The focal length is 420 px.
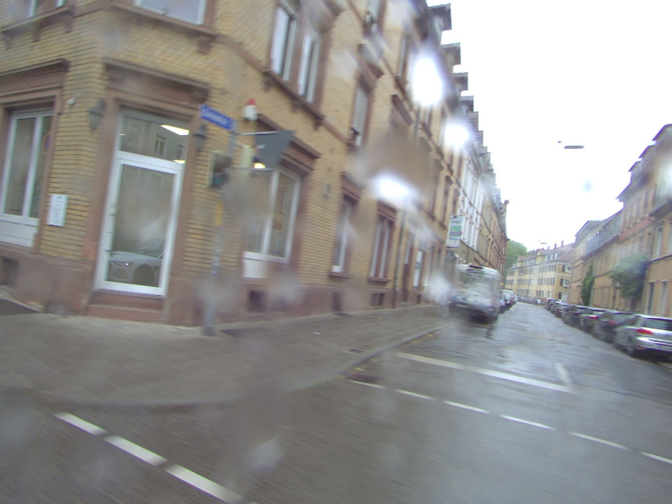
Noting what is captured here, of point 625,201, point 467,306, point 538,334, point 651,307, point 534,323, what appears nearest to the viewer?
point 538,334

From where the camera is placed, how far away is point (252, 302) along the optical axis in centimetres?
884

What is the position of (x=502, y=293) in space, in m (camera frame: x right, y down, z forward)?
(8.59, 2.06, 22.03)

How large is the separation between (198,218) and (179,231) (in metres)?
0.38

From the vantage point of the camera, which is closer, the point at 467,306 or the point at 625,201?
the point at 467,306

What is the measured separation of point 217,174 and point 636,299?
32.4 meters

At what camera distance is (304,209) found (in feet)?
33.8

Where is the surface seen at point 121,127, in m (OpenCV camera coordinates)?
(-3.64, -2.03, 7.07)

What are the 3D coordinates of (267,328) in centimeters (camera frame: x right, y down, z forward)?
(-142, 151, 860)

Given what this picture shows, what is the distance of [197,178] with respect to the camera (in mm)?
7161

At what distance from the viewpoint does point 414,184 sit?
19.2m

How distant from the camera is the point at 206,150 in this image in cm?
724

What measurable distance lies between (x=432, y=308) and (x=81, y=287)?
1923cm

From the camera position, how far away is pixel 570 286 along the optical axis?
76119 mm

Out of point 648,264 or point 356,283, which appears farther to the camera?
point 648,264

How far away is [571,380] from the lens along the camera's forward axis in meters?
8.33

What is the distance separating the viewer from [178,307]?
6959 mm

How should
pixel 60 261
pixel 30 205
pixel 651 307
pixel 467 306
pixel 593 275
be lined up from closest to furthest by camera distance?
pixel 60 261 → pixel 30 205 → pixel 467 306 → pixel 651 307 → pixel 593 275

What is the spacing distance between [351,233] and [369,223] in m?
1.35

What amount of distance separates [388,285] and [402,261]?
6.29ft

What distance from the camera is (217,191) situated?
6.75 meters

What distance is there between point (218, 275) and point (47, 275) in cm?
267

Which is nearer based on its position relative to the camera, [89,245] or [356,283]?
[89,245]
